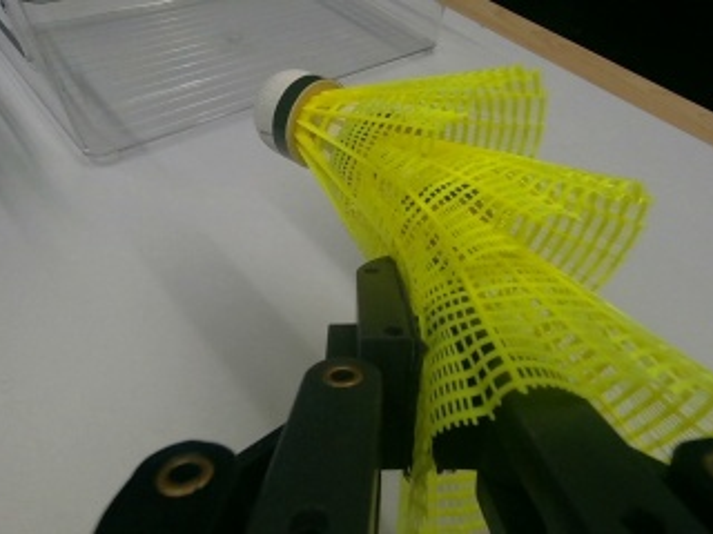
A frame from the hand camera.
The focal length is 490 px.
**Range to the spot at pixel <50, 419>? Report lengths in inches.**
roughly 6.1 in

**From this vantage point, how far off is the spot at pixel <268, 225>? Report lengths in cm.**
roughly 22.1 cm

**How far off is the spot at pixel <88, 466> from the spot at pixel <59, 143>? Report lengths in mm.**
roughly 172 mm

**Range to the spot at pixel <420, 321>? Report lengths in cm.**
roughly 8.5 cm

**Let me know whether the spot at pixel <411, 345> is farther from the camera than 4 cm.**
yes

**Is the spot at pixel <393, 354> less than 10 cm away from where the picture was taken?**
yes

